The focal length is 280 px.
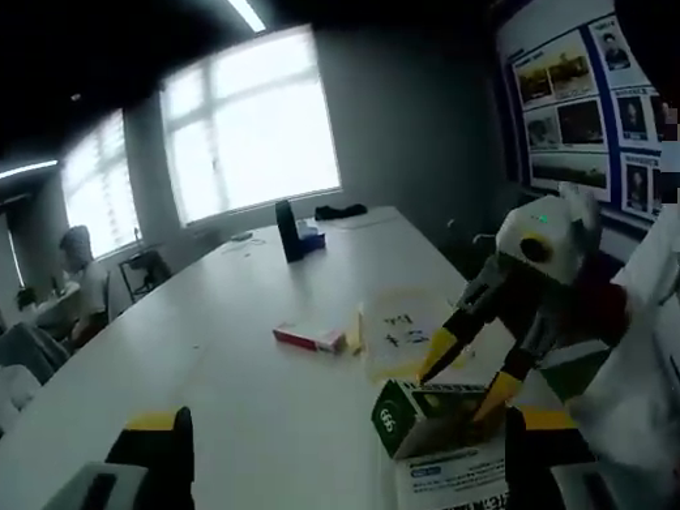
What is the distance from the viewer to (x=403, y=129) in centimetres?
219.5

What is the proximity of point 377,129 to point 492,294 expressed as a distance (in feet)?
7.61

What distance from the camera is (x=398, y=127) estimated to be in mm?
2193

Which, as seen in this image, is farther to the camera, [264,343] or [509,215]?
[264,343]

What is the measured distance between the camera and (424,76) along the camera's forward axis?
201.2cm

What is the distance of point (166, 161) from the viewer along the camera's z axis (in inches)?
94.41

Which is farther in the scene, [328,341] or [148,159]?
[148,159]

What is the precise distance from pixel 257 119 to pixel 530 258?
2655mm

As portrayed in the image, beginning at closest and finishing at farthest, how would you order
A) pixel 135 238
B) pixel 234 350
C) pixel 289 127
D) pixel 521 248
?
pixel 521 248 < pixel 234 350 < pixel 289 127 < pixel 135 238

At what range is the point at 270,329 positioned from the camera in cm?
55.0

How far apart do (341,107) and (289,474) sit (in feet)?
8.22

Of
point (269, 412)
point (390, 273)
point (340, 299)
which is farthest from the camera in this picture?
point (390, 273)

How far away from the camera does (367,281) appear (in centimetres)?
69.9

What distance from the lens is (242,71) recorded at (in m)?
2.16

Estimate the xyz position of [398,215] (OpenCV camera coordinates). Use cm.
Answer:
(32.2, -21.9, 150.4)

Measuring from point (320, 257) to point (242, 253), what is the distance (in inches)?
21.40

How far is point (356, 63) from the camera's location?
2056 mm

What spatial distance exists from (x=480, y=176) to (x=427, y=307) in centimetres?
219.8

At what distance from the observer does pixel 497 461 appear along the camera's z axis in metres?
0.14

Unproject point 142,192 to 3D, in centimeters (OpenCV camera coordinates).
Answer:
(-223.6, -76.6, 251.2)

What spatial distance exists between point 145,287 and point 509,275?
337.7 cm

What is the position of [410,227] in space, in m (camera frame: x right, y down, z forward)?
(0.309, -0.124, 1.195)

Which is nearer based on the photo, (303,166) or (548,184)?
(548,184)
